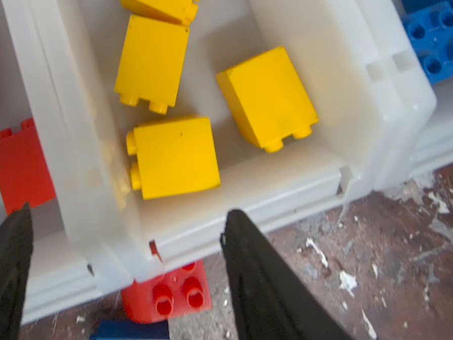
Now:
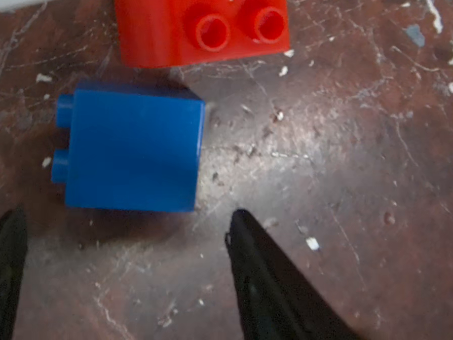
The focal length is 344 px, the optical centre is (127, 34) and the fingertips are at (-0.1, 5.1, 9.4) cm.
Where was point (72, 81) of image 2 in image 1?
[97, 320]
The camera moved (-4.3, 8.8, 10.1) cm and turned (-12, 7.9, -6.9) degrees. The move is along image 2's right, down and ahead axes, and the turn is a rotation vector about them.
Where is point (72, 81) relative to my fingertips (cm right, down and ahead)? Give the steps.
Match in image 1: (97, 320)
Lens distortion: small, but non-square pixels can throw off triangulation
Depth ≈ 11.2 cm
Right of the camera = (x − centre x) × depth / focal length = (72 − 127) × 11.2 / 344 = -1.8 cm
Down from the camera = (y − centre y) × depth / focal length = (81 − 34) × 11.2 / 344 = 1.5 cm
Offset = (right, down, depth) − fingertips = (-1.8, 1.5, 11.2) − (-0.1, 5.1, 9.4) = (-1.7, -3.6, 1.8) cm
Between the fingers? no
